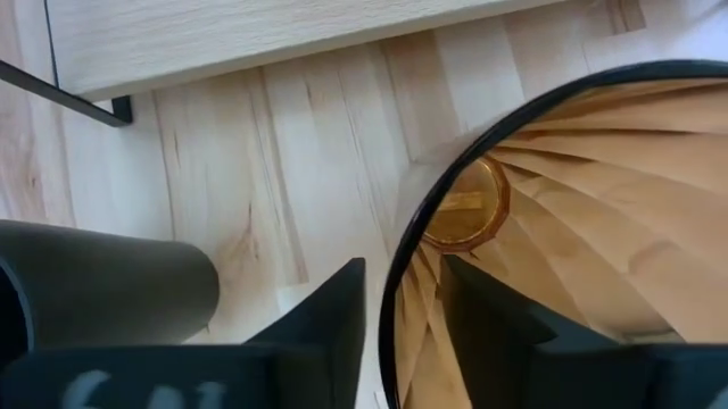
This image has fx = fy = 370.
From this vantage point, how far off is the spot at pixel 76,35? I need it in cm.

18.9 centimeters.

how far is it the spot at pixel 329,231 to the spot at pixel 648,22
I need it in cm.

23.9 centimeters.

Depth of the spot at pixel 225,226 from the viewer? I need it in cm.

22.5 centimeters.

